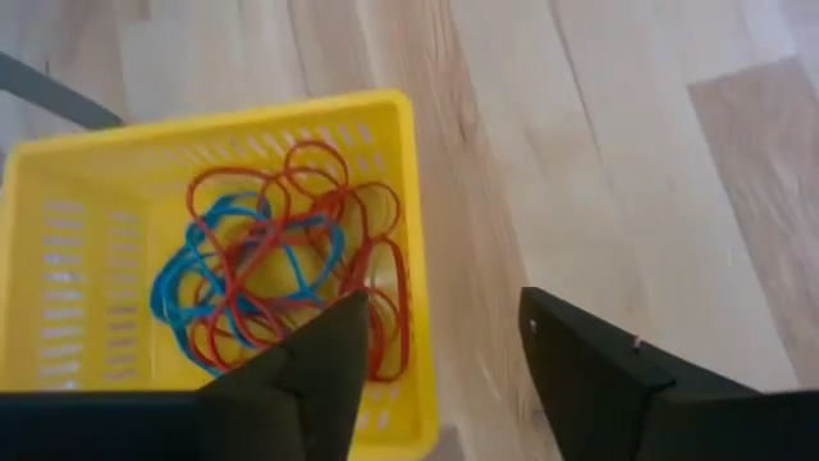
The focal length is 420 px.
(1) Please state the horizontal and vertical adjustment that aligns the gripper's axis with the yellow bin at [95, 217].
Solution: Left by 5.8 inches, up by 0.1 inches
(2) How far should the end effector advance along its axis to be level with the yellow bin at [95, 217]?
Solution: 2.8 inches
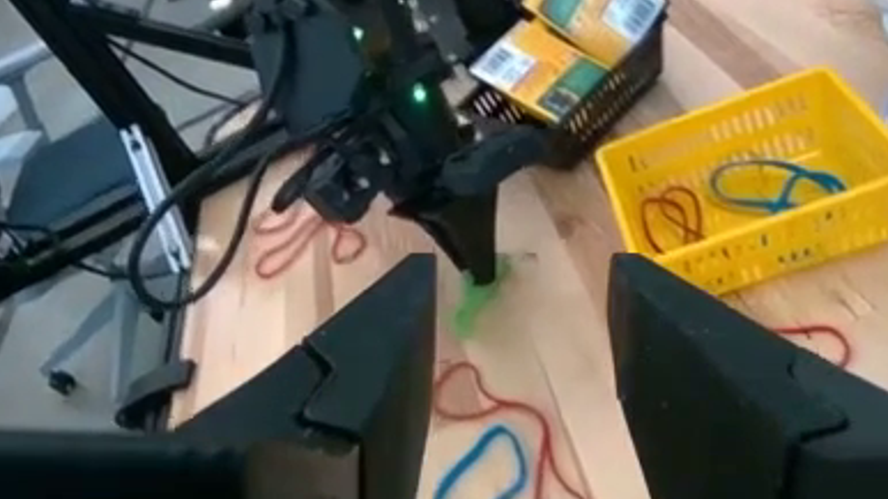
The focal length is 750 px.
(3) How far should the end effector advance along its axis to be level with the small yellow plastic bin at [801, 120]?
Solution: 14.2 inches
